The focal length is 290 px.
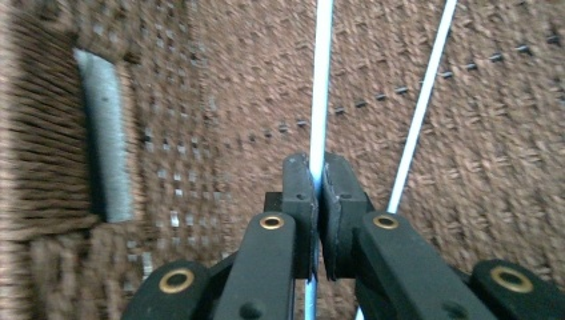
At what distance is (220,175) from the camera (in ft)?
0.65

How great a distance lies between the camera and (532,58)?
0.464 ft

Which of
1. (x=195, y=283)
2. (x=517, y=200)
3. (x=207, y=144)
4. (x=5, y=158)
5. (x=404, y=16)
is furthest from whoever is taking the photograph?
(x=207, y=144)

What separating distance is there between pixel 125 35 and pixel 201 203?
10.3 centimetres

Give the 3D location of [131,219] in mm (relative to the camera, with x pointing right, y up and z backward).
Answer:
(-71, -28, -135)

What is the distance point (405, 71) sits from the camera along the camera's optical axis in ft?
0.53

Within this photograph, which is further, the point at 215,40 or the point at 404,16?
the point at 215,40

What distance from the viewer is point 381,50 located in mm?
168

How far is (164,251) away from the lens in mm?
147

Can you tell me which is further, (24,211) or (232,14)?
(232,14)

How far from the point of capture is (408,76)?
6.35 inches

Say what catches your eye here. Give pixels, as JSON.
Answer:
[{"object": "hanger", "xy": [320, 100]}]

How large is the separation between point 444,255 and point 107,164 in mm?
170

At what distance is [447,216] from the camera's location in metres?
0.15

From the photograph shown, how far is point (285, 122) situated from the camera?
187mm

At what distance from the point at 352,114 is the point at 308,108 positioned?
0.03 meters

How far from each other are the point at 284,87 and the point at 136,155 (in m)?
0.10

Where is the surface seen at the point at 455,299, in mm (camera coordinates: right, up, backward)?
(28, -23, -47)
